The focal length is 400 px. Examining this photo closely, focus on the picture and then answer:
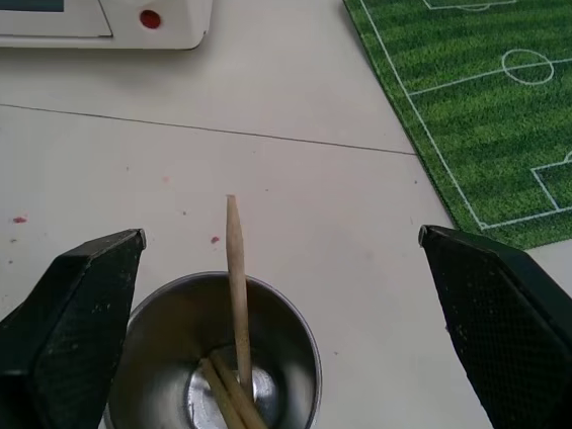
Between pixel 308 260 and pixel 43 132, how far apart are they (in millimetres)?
202

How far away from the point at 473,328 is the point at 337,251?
0.477ft

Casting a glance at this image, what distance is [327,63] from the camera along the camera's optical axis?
0.303 metres

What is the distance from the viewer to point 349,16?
13.02 inches

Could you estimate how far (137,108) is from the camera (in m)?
0.277

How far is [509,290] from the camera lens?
0.070 m

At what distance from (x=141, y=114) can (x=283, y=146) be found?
0.104 m

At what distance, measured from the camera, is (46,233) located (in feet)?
0.744

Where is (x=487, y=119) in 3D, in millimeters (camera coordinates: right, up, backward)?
(132, 63, -269)

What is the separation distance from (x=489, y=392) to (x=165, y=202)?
0.664ft

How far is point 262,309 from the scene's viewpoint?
5.73 inches

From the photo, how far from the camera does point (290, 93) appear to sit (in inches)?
11.28

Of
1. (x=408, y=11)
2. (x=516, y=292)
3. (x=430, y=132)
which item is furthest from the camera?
(x=408, y=11)

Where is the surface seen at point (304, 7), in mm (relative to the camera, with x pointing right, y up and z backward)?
(15, 175, -335)

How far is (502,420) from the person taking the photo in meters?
0.073

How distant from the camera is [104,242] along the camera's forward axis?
0.283 ft

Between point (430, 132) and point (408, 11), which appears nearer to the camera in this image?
point (430, 132)

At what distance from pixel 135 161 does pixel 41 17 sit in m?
0.111

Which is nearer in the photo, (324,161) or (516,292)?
(516,292)

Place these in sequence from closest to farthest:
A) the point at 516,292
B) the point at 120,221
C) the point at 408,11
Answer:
1. the point at 516,292
2. the point at 120,221
3. the point at 408,11

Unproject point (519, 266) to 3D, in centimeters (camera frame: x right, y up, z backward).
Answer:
(4.1, -0.9, -7.2)

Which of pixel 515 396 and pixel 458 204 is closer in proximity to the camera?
pixel 515 396

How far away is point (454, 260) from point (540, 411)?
0.032m
